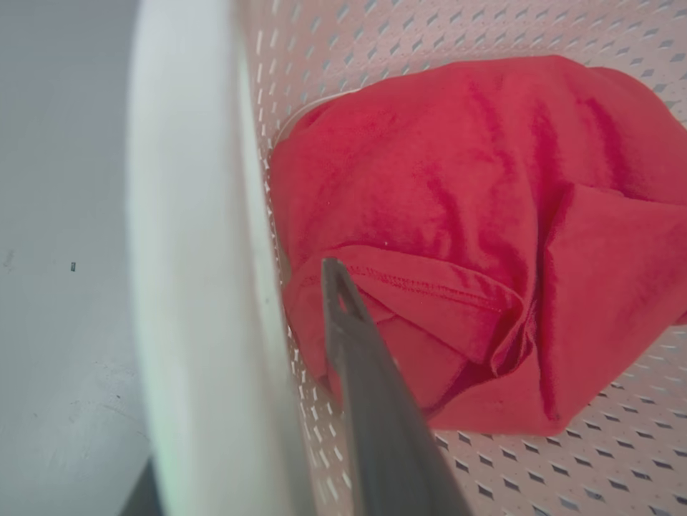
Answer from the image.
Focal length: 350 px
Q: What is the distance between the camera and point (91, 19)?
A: 38.1cm, roughly.
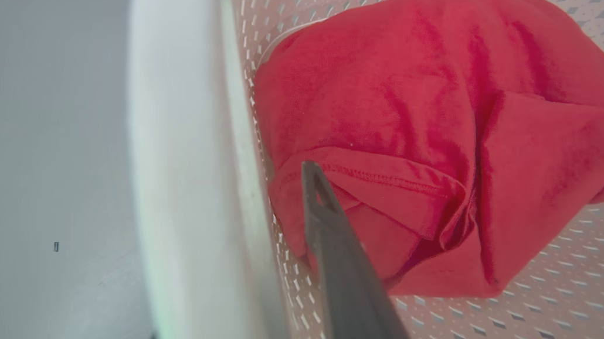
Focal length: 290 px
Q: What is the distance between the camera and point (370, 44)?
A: 19.5cm, roughly.
